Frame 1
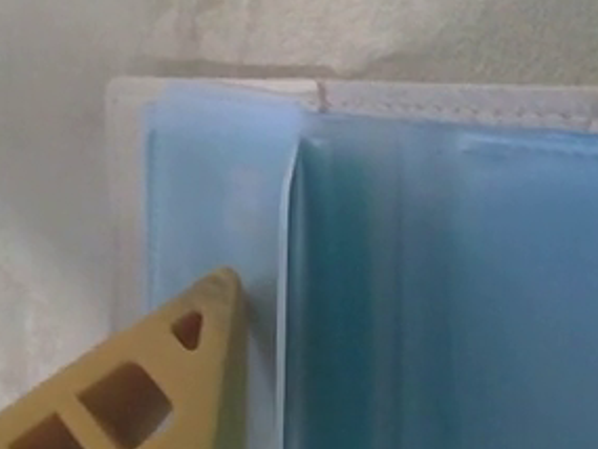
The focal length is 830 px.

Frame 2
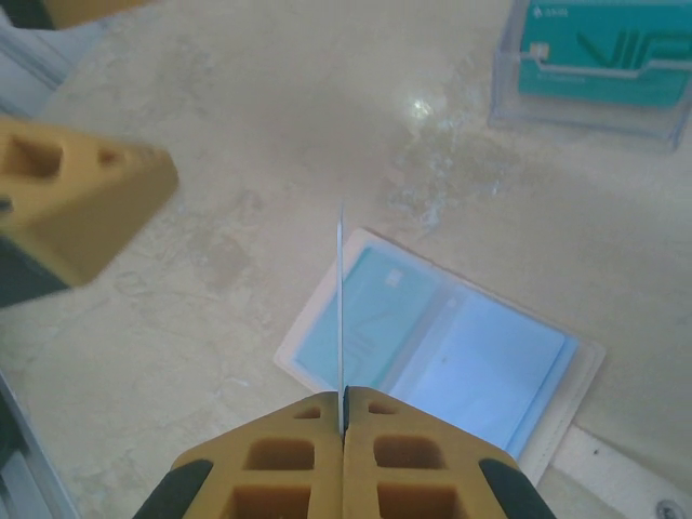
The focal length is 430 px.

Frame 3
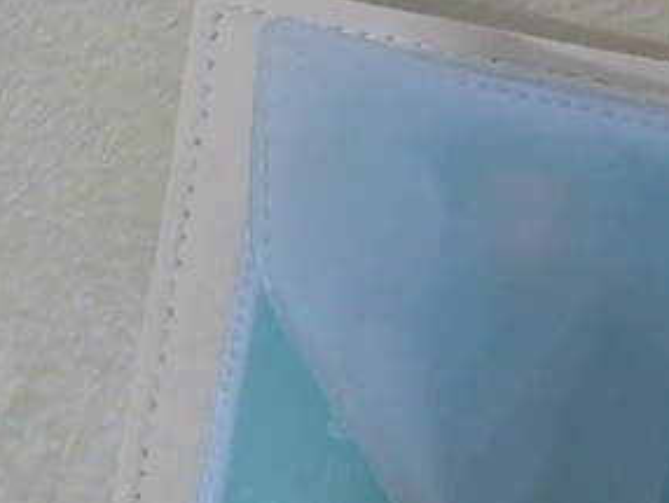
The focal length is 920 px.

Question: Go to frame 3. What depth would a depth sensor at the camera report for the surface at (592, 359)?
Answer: 9.5cm

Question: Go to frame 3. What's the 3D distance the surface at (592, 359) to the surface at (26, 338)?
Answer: 7.8cm

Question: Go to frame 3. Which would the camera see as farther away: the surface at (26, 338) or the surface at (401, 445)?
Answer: the surface at (26, 338)

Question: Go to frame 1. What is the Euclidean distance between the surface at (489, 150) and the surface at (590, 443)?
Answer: 3.5cm

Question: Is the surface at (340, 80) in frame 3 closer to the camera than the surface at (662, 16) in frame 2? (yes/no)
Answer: yes

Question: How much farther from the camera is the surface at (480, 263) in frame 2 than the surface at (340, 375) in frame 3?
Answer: 14.7cm

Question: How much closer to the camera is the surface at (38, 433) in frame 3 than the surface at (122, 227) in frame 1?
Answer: 4.4cm

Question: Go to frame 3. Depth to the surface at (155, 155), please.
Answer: 12.2cm

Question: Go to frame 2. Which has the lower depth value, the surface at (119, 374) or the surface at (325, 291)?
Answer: the surface at (325, 291)

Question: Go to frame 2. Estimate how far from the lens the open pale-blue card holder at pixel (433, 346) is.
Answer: 24.2cm

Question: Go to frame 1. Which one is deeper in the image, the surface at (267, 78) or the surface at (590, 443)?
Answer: the surface at (267, 78)

